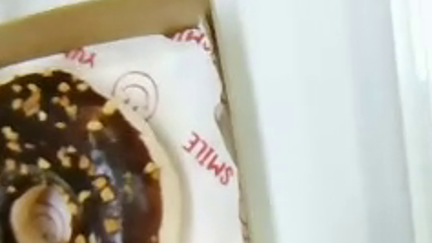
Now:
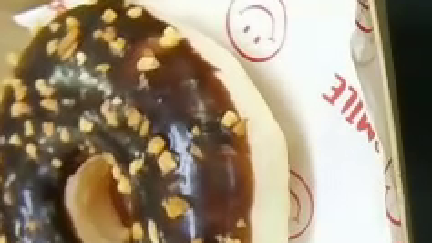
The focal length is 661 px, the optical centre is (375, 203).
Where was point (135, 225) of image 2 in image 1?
moved
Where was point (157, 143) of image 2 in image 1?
moved
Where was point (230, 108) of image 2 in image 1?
moved
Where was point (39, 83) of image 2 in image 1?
moved
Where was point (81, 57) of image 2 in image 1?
moved
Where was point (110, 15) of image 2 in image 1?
moved
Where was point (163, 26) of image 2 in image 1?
moved
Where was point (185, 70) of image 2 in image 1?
moved
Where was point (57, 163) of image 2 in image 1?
moved
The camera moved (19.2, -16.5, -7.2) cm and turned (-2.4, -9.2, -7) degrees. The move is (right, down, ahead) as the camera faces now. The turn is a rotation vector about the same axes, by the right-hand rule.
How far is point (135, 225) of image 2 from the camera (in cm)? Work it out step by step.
In image 1: it moved, so can't triangulate
Depth ≈ 13.1 cm
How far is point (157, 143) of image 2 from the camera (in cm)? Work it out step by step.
In image 1: it moved, so can't triangulate
Depth ≈ 12.3 cm
